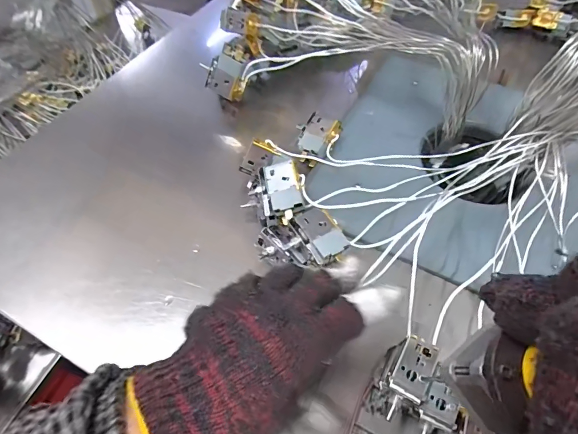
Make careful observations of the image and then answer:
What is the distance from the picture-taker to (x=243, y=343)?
0.228m

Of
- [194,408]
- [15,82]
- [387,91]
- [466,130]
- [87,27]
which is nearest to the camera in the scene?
[194,408]

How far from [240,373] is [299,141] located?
0.948 ft

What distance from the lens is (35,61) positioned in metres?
0.760

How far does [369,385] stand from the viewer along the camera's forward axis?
0.989 ft

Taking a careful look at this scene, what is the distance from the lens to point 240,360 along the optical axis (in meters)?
0.222

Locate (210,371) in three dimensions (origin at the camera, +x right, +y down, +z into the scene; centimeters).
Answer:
(-4.5, 8.9, 22.0)

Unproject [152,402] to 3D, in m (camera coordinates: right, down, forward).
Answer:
(-0.076, 0.104, 0.213)

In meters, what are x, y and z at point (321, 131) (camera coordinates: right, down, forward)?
(0.038, -0.099, 0.441)

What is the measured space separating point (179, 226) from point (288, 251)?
29.7 centimetres

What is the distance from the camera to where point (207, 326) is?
237mm

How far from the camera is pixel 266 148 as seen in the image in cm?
41.1

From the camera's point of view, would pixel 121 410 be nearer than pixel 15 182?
Yes

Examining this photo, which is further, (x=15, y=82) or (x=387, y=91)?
(x=15, y=82)

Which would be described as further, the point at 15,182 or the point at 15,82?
the point at 15,82

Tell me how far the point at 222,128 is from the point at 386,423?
45.6cm

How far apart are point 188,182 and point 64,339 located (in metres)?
0.268

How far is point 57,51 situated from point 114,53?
6.11 inches

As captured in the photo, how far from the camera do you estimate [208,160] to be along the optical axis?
59.0 centimetres

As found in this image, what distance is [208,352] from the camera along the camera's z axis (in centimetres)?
22.6

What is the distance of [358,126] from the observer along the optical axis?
485mm

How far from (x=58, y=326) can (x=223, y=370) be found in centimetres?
37.7

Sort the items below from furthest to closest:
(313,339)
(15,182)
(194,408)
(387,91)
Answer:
(387,91) → (15,182) → (313,339) → (194,408)
